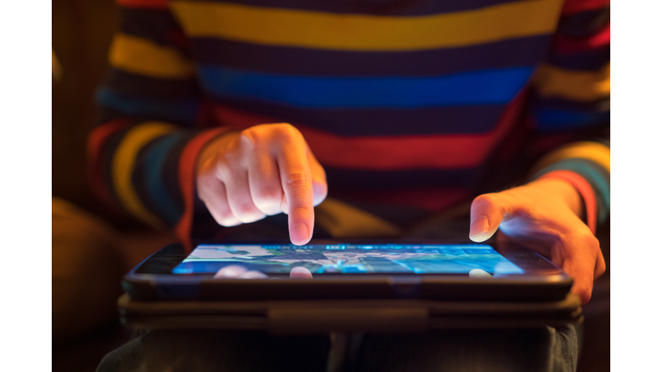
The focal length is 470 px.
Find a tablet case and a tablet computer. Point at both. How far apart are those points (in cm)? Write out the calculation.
Tablet case: at (349, 314), depth ≈ 25.1 cm
Tablet computer: at (347, 288), depth ≈ 25.3 cm
Offset across the image ≈ 1.3 cm
Depth offset = 25.3 − 25.1 = 0.2 cm
Total distance = √(offset across the image² + depth offset²) = √(1.3² + 0.2²) = 1.3 cm
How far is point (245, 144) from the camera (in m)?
0.350
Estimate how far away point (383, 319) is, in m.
0.253
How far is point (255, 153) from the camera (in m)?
0.343
